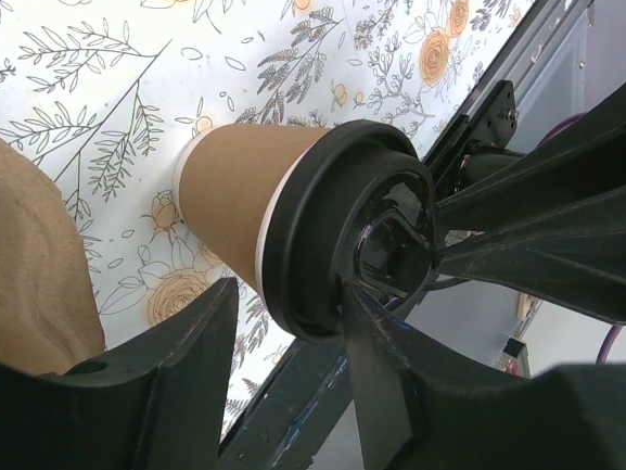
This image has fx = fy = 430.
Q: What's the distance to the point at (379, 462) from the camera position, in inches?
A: about 3.3 in
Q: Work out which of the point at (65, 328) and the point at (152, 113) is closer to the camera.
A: the point at (65, 328)
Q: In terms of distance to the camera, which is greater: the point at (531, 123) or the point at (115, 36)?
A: the point at (531, 123)
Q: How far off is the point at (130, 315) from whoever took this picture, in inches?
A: about 8.5 in
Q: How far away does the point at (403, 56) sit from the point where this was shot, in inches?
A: about 12.0 in
